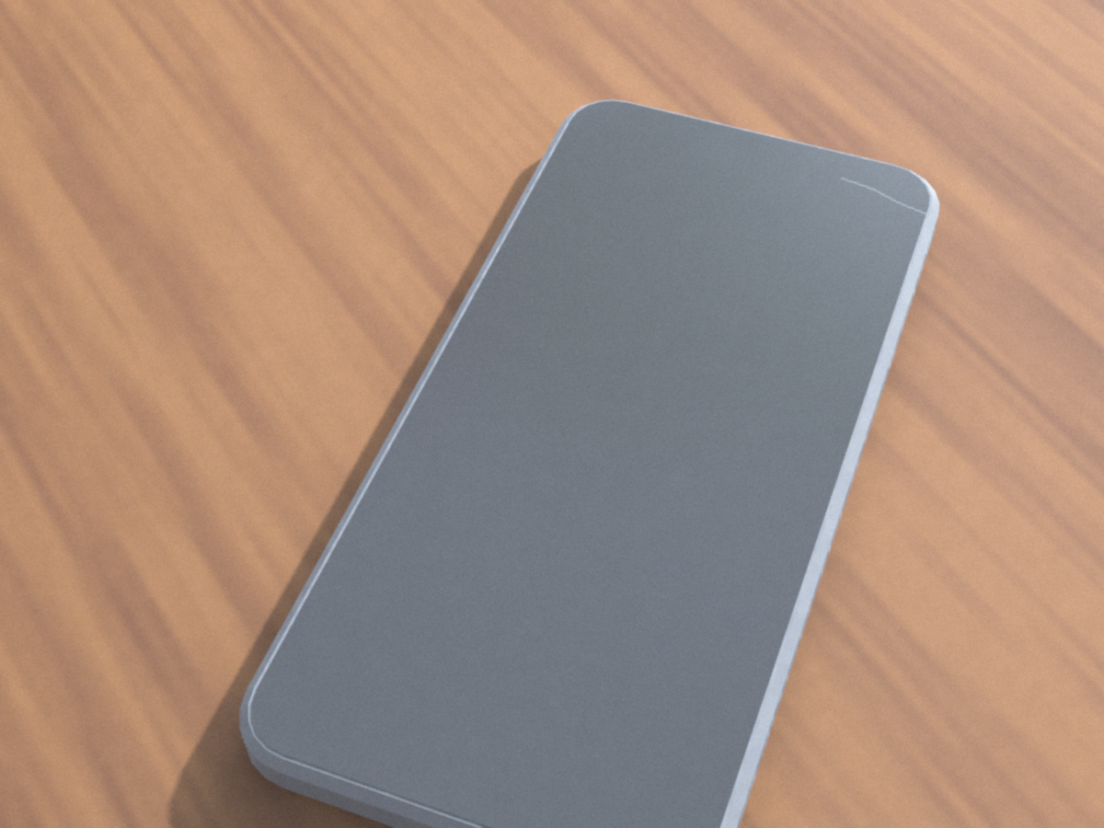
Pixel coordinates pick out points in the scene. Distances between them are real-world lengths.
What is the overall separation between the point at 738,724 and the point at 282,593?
75 mm

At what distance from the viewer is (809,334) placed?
283 mm

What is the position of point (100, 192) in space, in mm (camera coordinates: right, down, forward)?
(-87, -43, 319)

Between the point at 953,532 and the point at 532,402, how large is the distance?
7.2 cm

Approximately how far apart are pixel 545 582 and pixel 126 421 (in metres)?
0.082

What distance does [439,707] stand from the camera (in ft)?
0.784

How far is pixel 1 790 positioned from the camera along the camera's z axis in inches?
9.48

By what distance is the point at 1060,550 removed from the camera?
0.264 m

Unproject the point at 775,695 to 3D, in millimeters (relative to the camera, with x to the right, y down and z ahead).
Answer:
(33, 41, 241)

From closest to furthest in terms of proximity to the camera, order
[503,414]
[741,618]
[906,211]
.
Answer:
[741,618]
[503,414]
[906,211]

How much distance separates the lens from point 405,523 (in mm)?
259

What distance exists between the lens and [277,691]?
9.49 inches

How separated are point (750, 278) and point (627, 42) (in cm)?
7.9

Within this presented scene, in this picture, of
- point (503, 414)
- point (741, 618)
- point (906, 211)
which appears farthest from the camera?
point (906, 211)

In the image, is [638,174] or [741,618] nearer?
[741,618]

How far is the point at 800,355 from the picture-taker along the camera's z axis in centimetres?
28.0

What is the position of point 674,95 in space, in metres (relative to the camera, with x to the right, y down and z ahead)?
(0.025, -0.065, 0.335)

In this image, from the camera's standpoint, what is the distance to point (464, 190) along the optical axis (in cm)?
31.8

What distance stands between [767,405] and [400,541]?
0.065 metres

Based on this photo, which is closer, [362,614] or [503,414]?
[362,614]

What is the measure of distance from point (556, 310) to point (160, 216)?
8.3 centimetres

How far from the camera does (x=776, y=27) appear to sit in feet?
1.141
